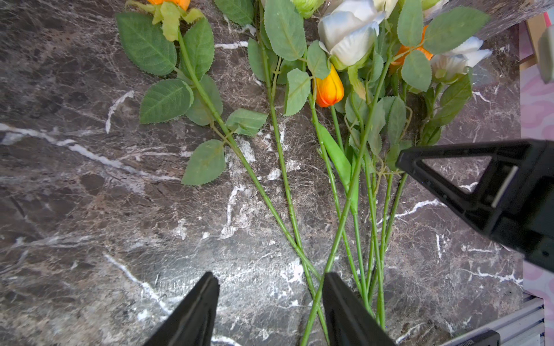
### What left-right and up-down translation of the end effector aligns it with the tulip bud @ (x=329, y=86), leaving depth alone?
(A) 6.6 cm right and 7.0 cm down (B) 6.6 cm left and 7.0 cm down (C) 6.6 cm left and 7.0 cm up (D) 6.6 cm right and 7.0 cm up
(D) 6.6 cm right and 7.0 cm up

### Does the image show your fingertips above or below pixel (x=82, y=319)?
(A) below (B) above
(B) above

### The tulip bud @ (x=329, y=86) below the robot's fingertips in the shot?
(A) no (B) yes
(A) no

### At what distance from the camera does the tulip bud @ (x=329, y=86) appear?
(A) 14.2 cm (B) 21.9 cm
(B) 21.9 cm

